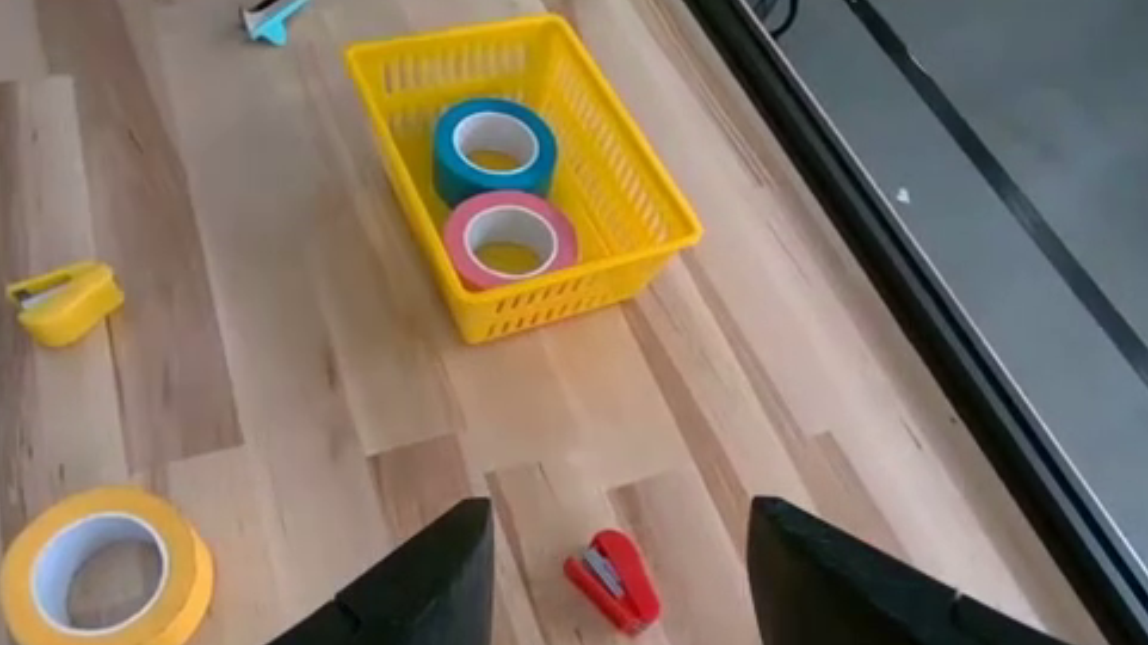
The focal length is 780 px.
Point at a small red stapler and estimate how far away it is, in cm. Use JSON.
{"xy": [605, 572], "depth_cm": 29.7}
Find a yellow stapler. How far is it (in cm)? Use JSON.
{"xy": [70, 297], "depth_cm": 30.9}
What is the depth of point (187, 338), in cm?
32.9
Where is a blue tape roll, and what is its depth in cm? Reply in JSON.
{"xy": [488, 123], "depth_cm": 37.8}
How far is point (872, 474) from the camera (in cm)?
35.0
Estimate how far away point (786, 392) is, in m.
0.365
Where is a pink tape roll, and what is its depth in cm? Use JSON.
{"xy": [504, 216], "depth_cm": 35.7}
